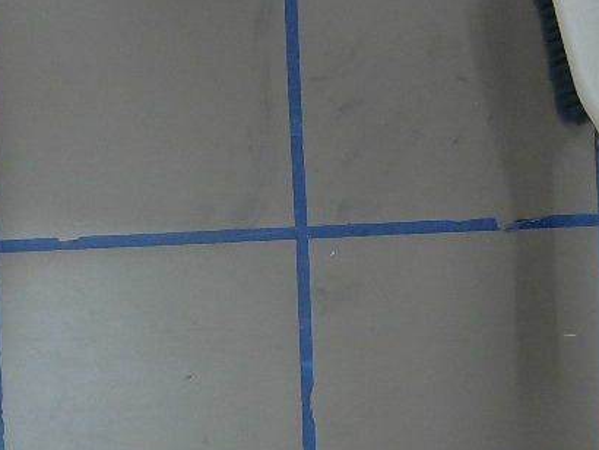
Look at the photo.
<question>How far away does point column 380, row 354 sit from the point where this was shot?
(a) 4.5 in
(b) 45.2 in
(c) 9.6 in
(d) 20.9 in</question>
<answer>d</answer>
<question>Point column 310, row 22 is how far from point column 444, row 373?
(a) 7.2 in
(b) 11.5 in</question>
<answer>b</answer>
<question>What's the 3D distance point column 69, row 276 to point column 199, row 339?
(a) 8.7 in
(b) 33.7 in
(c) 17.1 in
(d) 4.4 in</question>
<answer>d</answer>
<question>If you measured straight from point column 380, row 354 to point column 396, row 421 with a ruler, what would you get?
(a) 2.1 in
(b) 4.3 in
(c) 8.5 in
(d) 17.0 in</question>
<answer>a</answer>
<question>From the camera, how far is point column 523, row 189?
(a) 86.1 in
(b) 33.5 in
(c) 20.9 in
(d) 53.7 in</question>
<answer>c</answer>
